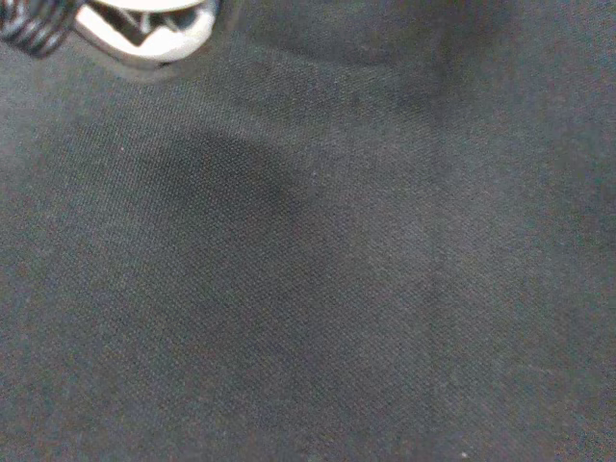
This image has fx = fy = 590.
Operator: How far does pixel (x=598, y=440) sit from pixel (x=265, y=364), in centimeters?
Robot: 6.6 cm
Operator: Is pixel (x=265, y=364) nearer to the camera than pixel (x=335, y=55), or the other way round?
Robot: pixel (x=265, y=364)
Operator: what depth is pixel (x=331, y=338) at
Report lengths in centimeters.
Robot: 11.9 cm
Operator: Guess how far pixel (x=598, y=440) is from the lens. Report lengths in centimeters.
Robot: 11.5 cm
